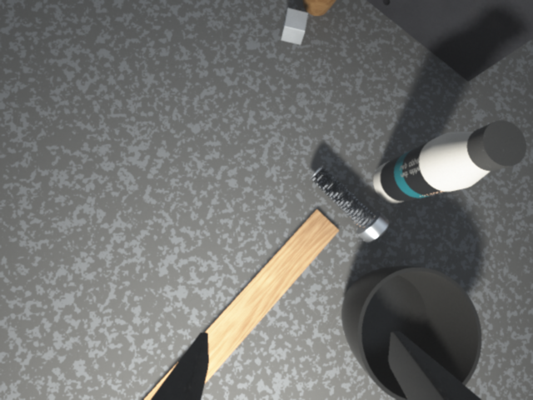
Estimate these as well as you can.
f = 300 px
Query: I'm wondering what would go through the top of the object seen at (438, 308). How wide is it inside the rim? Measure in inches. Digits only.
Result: 3.9
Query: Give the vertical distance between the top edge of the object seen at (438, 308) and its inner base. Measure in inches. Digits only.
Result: 2.2
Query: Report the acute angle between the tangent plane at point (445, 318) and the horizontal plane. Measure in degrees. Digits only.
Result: 81
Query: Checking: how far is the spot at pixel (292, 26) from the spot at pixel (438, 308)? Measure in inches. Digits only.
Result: 12.3
